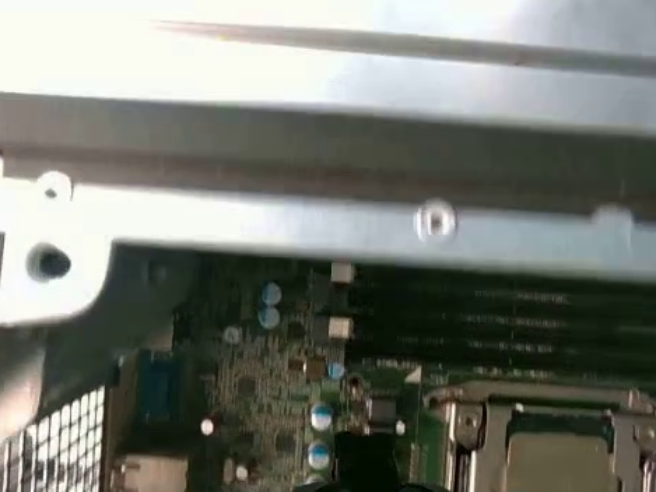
Query: What's the distance to the metal back wall located at [371, 137] from the camera position?
Result: approximately 72 mm
Query: What's the distance from my viewpoint to the cpu cover located at [462, 436]?
Result: approximately 214 mm
Query: What's the distance from my viewpoint to the spot at [321, 408]?
Result: approximately 212 mm
Query: distance from camera to the spot at [73, 105]?
Result: approximately 72 mm
Query: Depth to the spot at [375, 246], please.
Result: approximately 72 mm
Query: Give the depth of the spot at [465, 187] relative to the camera.
Result: approximately 72 mm
Query: Find the distance between the spot at [592, 442] and the camera.
Result: approximately 212 mm
